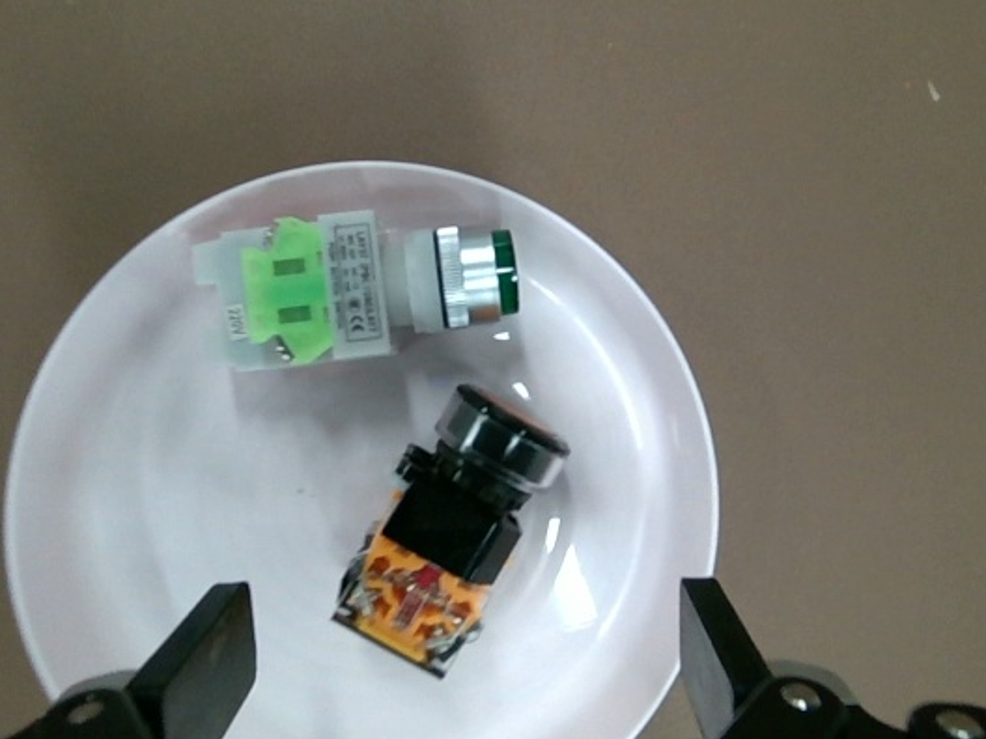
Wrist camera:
- How close are the fingertips to the plate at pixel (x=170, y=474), distance-wise (cm)?
- Roughly 9.3 cm.
